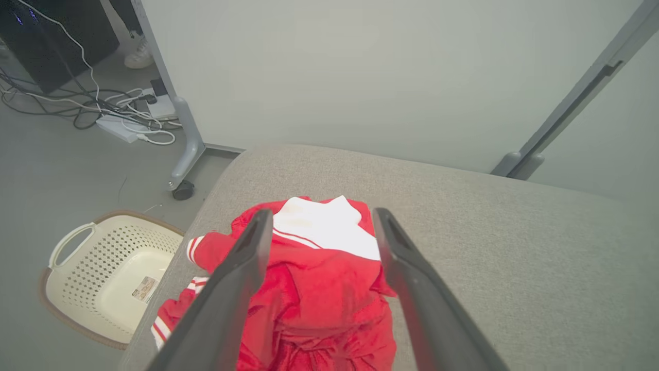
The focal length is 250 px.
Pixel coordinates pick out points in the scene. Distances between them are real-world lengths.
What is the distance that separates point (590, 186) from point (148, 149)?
1.477 metres

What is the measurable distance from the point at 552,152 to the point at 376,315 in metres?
0.763

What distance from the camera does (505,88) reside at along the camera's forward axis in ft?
1.779

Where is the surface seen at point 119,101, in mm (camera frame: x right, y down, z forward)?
(-902, -411, 1042)

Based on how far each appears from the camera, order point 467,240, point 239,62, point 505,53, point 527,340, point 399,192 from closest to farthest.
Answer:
point 527,340 → point 467,240 → point 399,192 → point 505,53 → point 239,62

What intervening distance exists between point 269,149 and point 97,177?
2.639ft

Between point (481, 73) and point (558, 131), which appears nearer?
point (481, 73)

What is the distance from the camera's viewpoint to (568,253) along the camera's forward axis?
32.6cm

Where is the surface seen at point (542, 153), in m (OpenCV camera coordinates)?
(0.576, -0.119, 0.664)

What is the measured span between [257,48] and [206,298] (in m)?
0.615

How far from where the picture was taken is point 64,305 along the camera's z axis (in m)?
0.470

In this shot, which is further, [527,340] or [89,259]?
[89,259]

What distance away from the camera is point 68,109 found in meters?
1.026

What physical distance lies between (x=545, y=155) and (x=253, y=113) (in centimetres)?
80.7

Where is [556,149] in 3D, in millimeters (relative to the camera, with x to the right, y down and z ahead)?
(599, -128, 645)

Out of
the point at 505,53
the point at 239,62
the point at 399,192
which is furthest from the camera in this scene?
the point at 239,62

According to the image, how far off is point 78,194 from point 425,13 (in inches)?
43.55

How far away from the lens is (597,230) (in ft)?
1.187

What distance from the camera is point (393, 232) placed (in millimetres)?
87

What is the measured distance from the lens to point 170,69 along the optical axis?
61.9 centimetres

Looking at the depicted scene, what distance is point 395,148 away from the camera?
709 millimetres

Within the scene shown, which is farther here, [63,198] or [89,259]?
[63,198]

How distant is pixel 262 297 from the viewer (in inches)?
7.01
